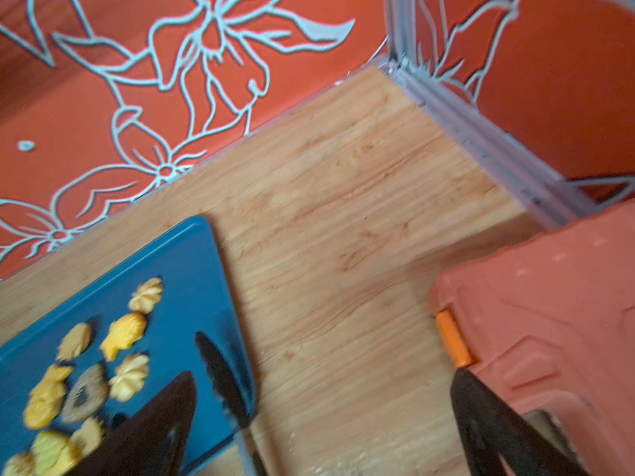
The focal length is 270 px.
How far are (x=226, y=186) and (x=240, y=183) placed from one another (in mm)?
25

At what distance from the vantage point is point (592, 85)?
21.7cm

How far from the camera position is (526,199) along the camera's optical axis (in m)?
0.26

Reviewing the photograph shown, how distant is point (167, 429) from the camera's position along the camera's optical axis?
0.08 meters

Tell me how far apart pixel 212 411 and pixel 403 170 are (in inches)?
12.39

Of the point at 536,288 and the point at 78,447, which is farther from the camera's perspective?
the point at 78,447

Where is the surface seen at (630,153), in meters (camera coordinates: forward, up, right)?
(0.214, 0.066, 0.262)

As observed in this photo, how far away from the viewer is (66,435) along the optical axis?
0.30 metres

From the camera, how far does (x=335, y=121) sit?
0.41 meters

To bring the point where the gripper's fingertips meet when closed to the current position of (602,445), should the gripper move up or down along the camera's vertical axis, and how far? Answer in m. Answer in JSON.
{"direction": "down", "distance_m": 0.048}

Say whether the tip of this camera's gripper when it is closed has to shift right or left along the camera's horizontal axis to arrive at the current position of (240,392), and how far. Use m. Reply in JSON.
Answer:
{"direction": "left", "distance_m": 0.072}

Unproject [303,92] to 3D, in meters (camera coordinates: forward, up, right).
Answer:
(0.484, 0.248, -0.025)

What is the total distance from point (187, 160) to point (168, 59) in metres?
0.15

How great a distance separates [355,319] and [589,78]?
28.2 cm

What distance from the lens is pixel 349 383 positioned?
23.5 centimetres

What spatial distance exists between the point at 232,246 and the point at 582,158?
392 millimetres

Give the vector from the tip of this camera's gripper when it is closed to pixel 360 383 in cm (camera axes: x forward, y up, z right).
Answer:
(13.6, -6.9, 3.4)

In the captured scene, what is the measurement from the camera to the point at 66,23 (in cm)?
34.5

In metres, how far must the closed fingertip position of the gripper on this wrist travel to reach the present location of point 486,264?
0.15

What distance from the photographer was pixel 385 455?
0.671ft

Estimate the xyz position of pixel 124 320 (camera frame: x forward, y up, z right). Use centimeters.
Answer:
(32.3, -9.1, -22.7)

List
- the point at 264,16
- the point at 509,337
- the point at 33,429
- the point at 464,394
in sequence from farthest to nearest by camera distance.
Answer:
1. the point at 264,16
2. the point at 33,429
3. the point at 509,337
4. the point at 464,394

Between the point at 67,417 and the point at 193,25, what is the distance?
0.48m

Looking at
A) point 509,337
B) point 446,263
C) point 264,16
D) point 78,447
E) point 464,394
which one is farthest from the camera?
point 264,16

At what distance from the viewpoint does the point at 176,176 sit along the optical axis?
0.49 metres

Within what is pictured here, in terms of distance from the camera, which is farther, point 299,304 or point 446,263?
point 299,304

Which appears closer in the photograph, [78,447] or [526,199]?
[526,199]
